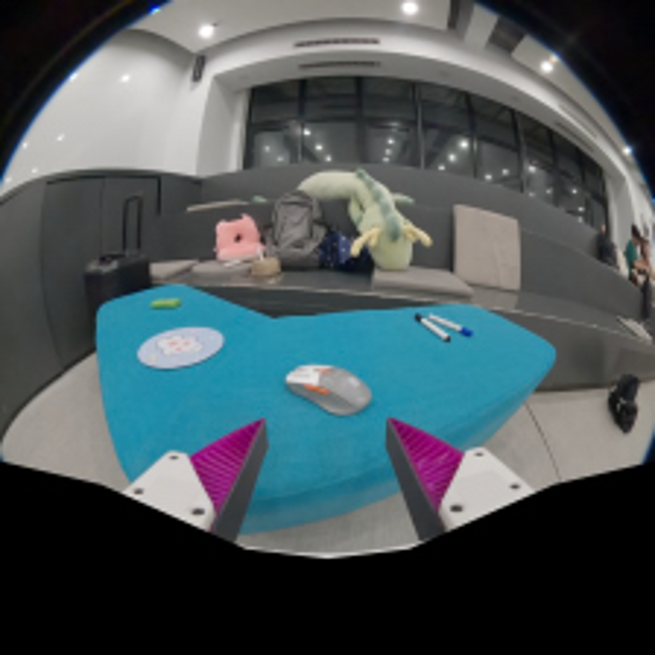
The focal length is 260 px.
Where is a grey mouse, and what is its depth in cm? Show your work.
Pixel: (340, 393)
Opposite edges: (318, 406), (341, 368)
Span in pixels = √((341 − 318)² + (406 − 368)²) = 44 px
Physical span ≈ 6.2 cm
Depth = focal length × physical span / span in pixels = 260 × 6.2 / 44 = 36.6 cm
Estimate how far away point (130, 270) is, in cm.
89.1
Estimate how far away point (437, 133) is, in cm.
219.1
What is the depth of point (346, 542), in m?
0.46
